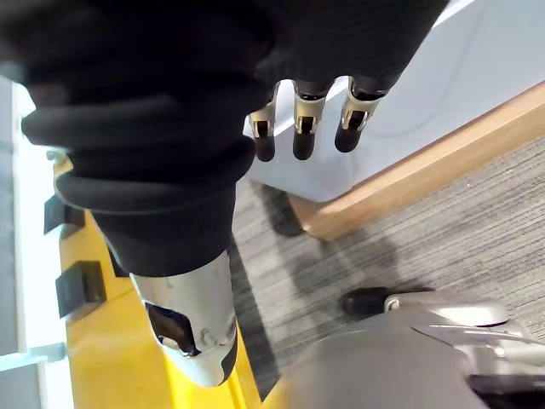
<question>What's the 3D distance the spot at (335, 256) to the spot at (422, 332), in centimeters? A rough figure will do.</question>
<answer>47 centimetres</answer>
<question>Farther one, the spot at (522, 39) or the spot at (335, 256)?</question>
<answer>the spot at (335, 256)</answer>
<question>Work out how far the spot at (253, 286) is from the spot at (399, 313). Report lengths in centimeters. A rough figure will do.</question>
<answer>50 centimetres</answer>
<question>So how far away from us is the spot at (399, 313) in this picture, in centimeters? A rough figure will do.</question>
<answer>22 centimetres</answer>
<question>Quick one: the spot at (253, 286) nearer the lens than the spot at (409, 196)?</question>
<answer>no</answer>
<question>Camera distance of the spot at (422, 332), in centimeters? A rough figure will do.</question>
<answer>14 centimetres</answer>
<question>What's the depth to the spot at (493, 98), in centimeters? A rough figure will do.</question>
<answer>34 centimetres</answer>
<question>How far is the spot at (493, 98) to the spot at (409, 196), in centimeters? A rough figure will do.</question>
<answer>20 centimetres</answer>
